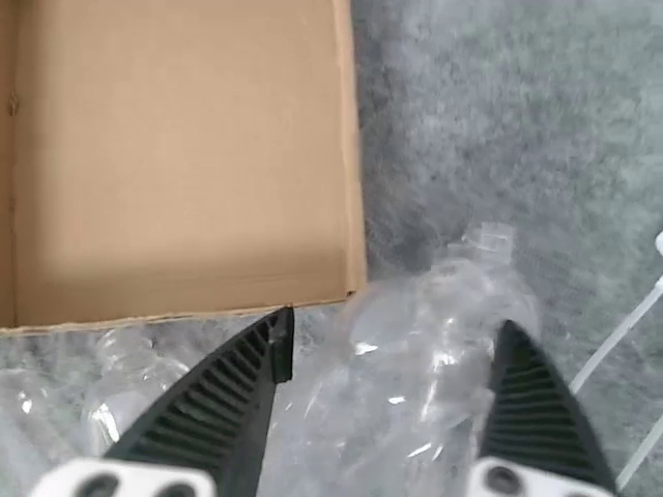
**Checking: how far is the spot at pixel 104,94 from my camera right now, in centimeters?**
21.1 centimeters or so.

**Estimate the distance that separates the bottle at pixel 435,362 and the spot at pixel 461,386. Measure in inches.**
I get 0.5 inches.

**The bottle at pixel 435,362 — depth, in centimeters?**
Maybe 18.1 centimeters.

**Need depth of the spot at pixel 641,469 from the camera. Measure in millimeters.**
Somewhere near 173 millimeters.

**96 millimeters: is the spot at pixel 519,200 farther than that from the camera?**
Yes.

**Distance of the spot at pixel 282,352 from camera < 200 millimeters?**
Yes.

